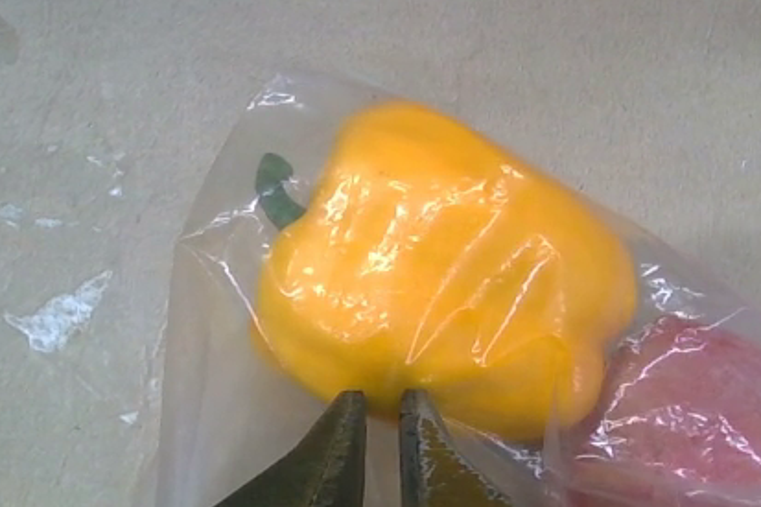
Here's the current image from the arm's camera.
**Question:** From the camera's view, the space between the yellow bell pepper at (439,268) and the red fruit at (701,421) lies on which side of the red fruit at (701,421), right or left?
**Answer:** Left.

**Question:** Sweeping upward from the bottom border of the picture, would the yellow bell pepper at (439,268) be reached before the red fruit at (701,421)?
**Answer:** No.

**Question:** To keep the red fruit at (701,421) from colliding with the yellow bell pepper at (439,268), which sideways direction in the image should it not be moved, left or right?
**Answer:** Left.

